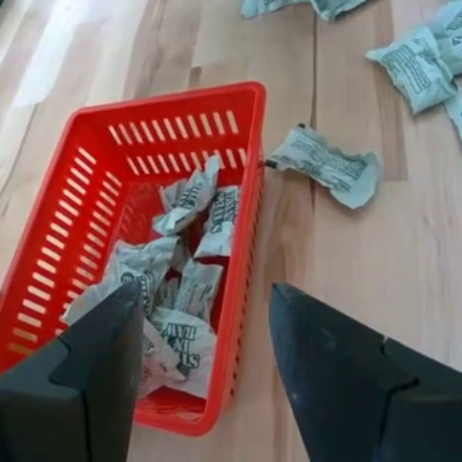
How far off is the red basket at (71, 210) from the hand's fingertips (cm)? around 14.4 cm
